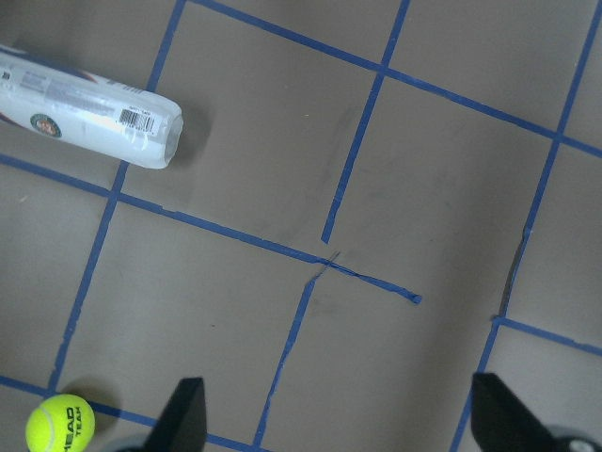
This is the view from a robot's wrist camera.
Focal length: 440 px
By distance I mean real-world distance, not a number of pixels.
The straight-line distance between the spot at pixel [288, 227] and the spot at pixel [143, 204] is 16.6 cm.
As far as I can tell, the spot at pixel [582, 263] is 55.0 cm from the camera.
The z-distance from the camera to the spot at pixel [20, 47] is 47.7 cm.
